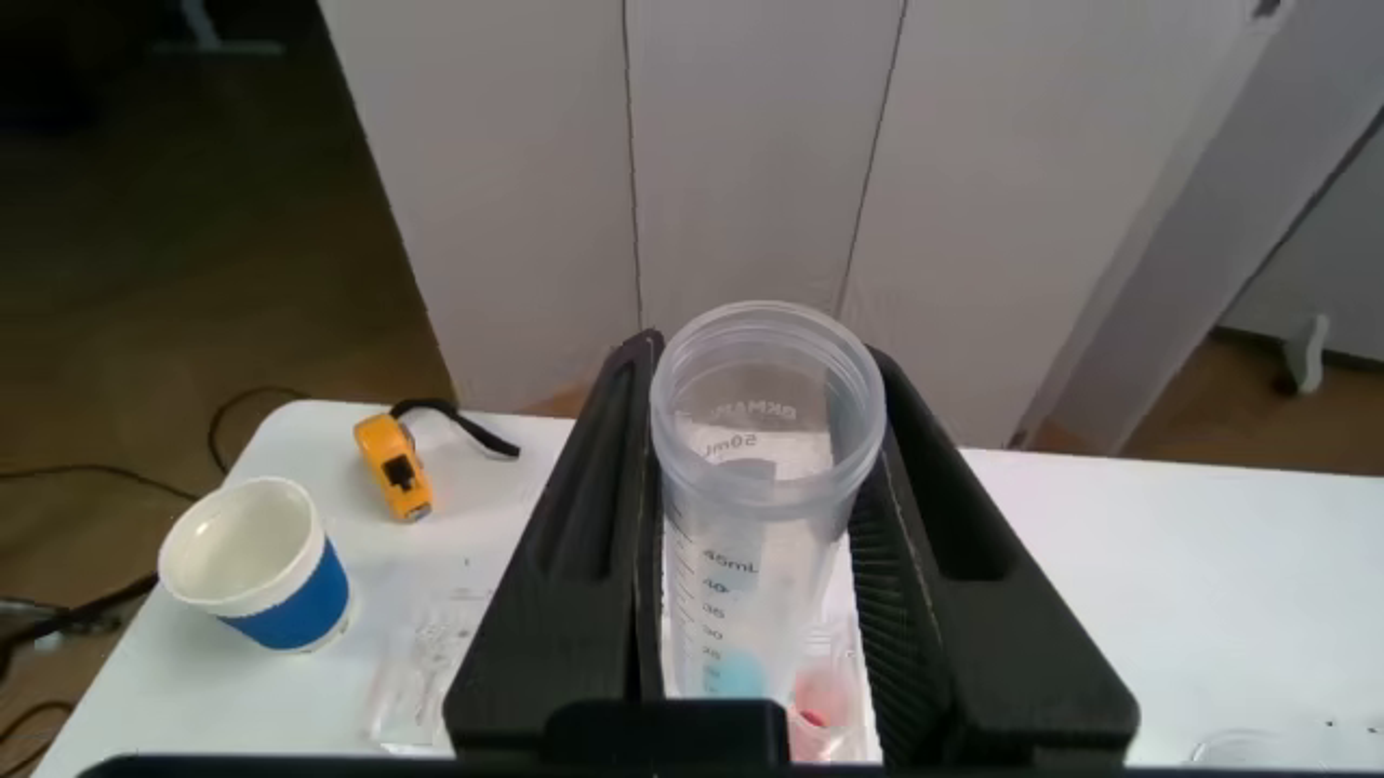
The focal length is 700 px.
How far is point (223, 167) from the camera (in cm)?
219.2
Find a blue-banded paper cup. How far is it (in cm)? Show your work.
Pixel: (247, 554)
Endpoints: (214, 492), (286, 649)
Apparent size = √((286 - 214)² + (649 - 492)²) = 173 px
Real size ≈ 9.9 cm
Distance from the camera = focal length · real size / apparent size = 700 · 9.9 / 173 = 40.1 cm
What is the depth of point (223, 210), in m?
2.04
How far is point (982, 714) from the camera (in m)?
0.06
